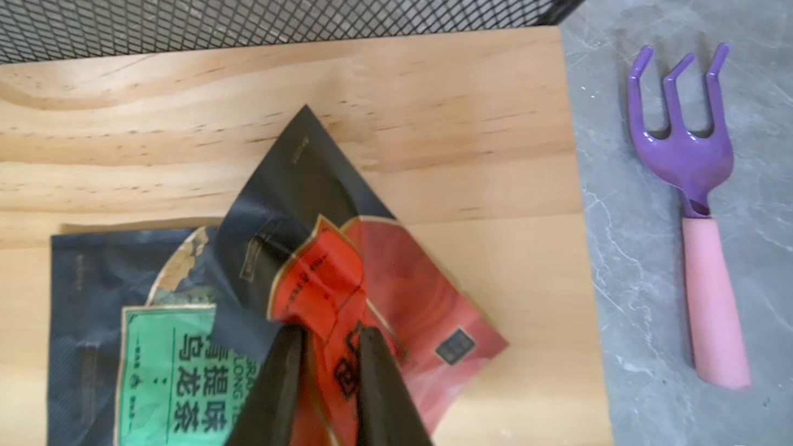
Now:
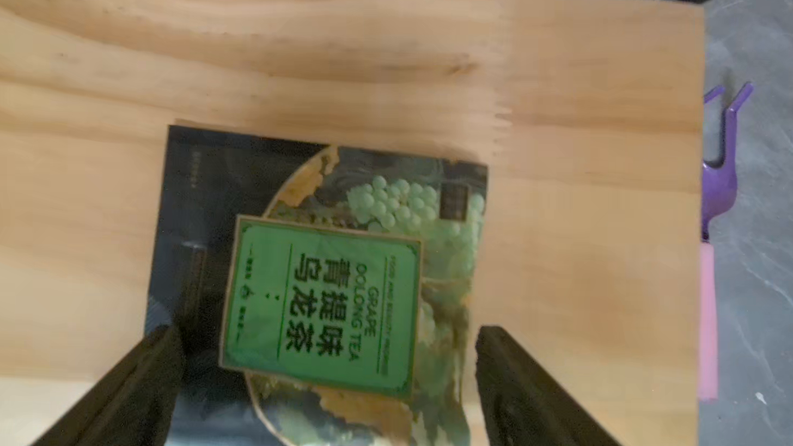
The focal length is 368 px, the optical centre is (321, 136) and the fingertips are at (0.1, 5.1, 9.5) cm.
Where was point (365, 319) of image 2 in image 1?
[245, 388]
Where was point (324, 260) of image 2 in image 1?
[205, 336]
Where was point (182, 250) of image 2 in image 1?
[75, 350]
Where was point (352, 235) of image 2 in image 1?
[227, 308]
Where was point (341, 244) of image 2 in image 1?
[218, 319]
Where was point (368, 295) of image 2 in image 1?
[247, 364]
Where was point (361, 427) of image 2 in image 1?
out of view
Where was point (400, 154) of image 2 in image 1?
[262, 226]
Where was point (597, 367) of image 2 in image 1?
[496, 409]
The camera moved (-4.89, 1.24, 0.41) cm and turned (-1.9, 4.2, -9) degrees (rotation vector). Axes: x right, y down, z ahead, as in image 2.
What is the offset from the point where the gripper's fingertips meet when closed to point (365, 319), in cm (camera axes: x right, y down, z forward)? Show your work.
Same point in image 1: (245, 388)
Lens distortion: small
Corrected for the turn = (245, 388) rotated by (1.9, -4.2, 9) degrees = (181, 359)
Parallax in x = 181 - 365 = -184 px
Pixels from centre = 181 - 321 = -140 px
Depth = (focal length * move right - pixels from centre * move ahead) / parallax = (368 * (-4.89) - (-140) * 0.41) / (-184) = (-1799.52 - (-57.4)) / (-184) = -1742.12 / (-184) = 9.5 cm
Right of the camera: about 1.1 cm
Down from the camera: about 4.4 cm
From the fingertips = (right, down, depth) - fingertips = (1.1, 4.4, 9.5) - (0.1, 5.1, 9.5) = (1.0, -0.7, 0.0) cm
Between the fingers? yes
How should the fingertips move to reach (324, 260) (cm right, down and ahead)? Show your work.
Same point in image 1: (205, 336)
Lens distortion: small
Corrected for the turn = (205, 336) rotated by (1.9, -4.2, 9) degrees = (147, 303)
Parallax in x = 147 - 324 = -177 px
Pixels from centre = 147 - 321 = -174 px
Depth = (focal length * move right - pixels from centre * move ahead) / parallax = (368 * (-4.89) - (-174) * 0.41) / (-177) = (-1799.52 - (-71.34)) / (-177) = -1728.18 / (-177) = 9.8 cm
Right of the camera: about 0.1 cm
Down from the camera: about 3.1 cm
From the fingertips = (right, down, depth) - fingertips = (0.1, 3.1, 9.8) - (0.1, 5.1, 9.5) = (0.0, -2.0, 0.3) cm
Between the fingers? maybe
